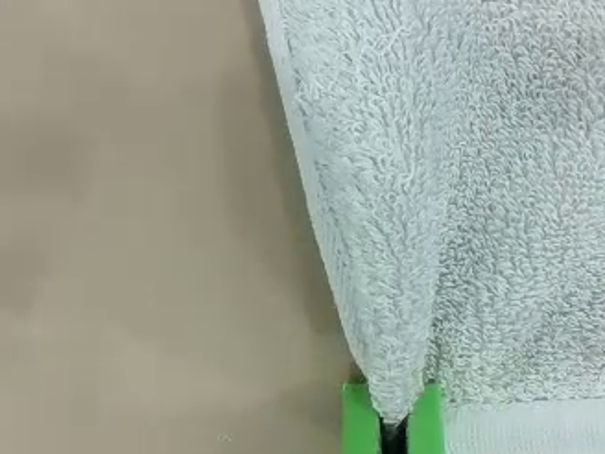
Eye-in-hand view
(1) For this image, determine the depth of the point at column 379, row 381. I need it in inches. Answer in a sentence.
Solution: In camera coordinates, the point at column 379, row 381 has a depth of 5.2 in.
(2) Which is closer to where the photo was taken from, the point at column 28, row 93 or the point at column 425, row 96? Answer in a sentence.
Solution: Weighing the point at column 28, row 93 against the point at column 425, row 96 for camera distance, the nearer is the point at column 425, row 96.
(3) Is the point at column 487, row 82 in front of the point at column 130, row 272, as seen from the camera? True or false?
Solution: true
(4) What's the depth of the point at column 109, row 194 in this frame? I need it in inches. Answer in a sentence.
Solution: Along the camera's viewing axis, the point at column 109, row 194 is 5.8 in out.
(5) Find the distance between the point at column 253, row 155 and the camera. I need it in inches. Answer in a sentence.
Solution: The depth of the point at column 253, row 155 is 5.5 in.
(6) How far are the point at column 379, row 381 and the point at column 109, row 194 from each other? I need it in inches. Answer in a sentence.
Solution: The point at column 379, row 381 and the point at column 109, row 194 are 2.8 in apart.
